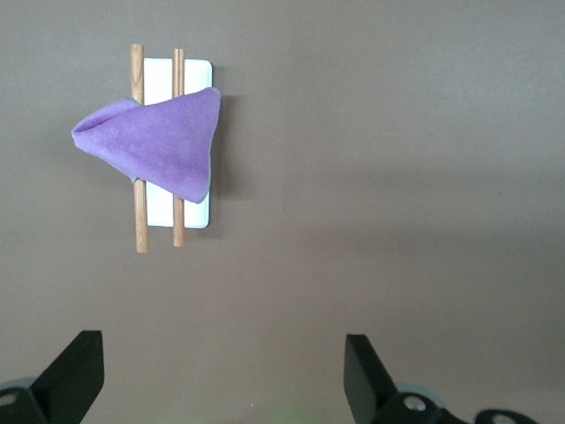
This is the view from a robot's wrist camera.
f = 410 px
left or right of the jaws: the towel at <155, 142>
Tell me briefly. Answer: Left for the towel at <155, 142>.
The towel at <155, 142>: still ahead of the fingertips after they advance 17 centimeters in the direction they face? Answer: yes
